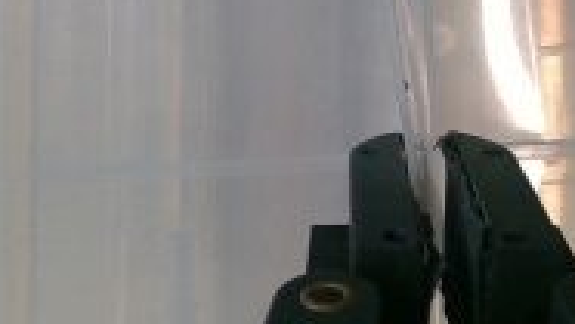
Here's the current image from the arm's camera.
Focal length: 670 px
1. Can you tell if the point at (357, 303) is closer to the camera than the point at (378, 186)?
yes
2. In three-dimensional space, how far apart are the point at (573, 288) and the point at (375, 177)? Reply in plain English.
About 3.8 cm.
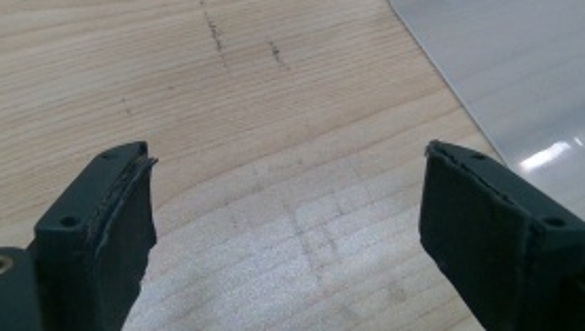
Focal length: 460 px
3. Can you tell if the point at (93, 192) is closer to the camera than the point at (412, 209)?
yes
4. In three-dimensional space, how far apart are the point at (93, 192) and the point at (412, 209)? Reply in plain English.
About 11.5 cm.
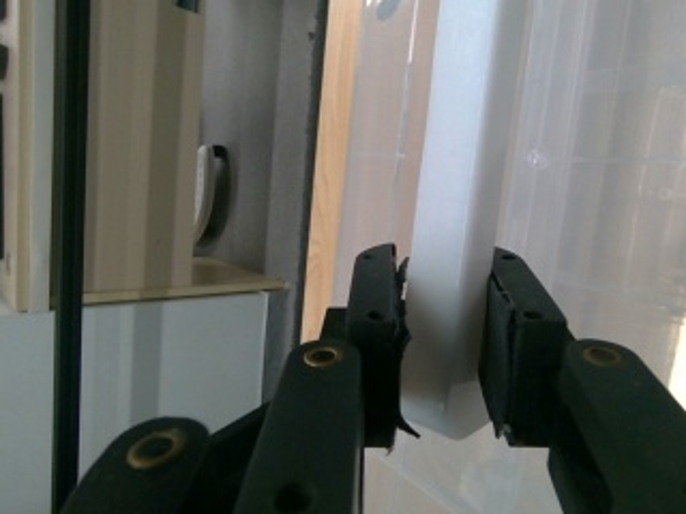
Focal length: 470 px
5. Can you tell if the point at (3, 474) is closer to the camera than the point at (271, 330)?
yes
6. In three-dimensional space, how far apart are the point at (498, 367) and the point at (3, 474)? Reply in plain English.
About 150.5 cm.
